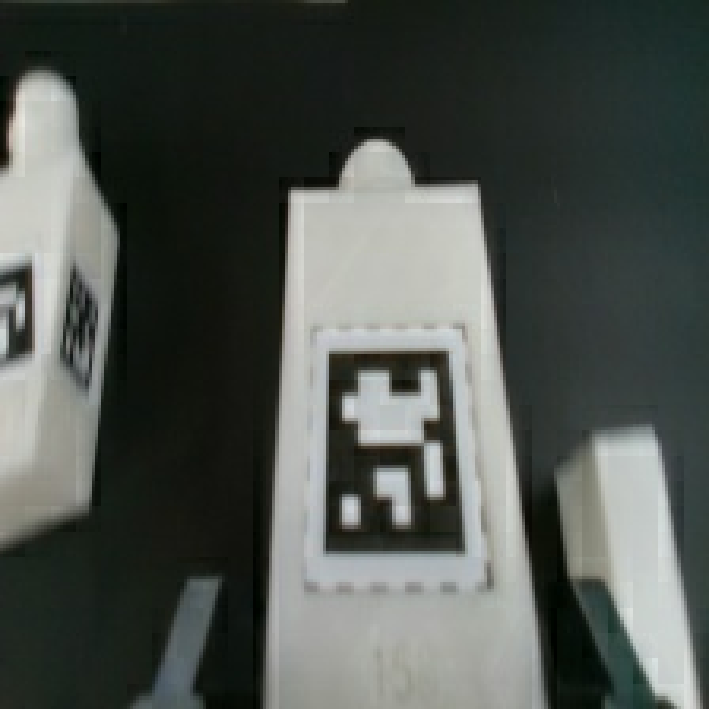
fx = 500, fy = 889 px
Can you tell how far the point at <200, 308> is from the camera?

7.6 inches.

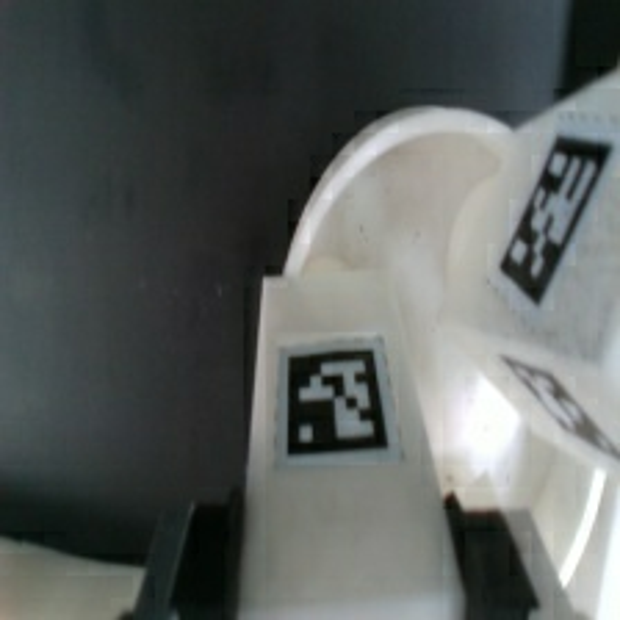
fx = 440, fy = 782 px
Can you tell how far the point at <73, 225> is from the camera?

6.3 inches.

